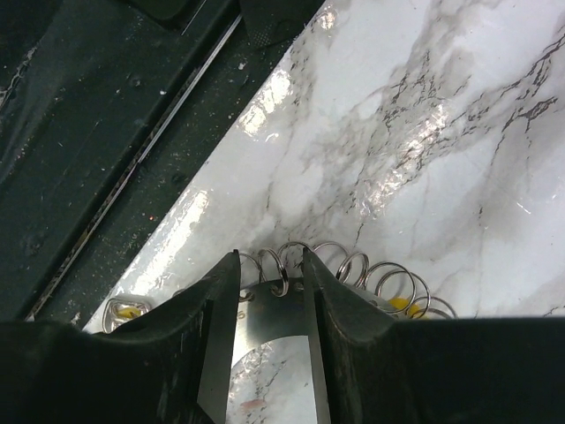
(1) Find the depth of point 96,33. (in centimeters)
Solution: 15.8 centimeters
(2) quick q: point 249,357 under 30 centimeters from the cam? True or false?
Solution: true
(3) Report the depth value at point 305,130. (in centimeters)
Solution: 15.6 centimeters
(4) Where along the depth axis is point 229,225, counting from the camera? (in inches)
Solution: 6.4 inches
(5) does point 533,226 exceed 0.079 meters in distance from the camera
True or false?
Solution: true
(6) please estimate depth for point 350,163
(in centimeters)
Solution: 15.6 centimeters
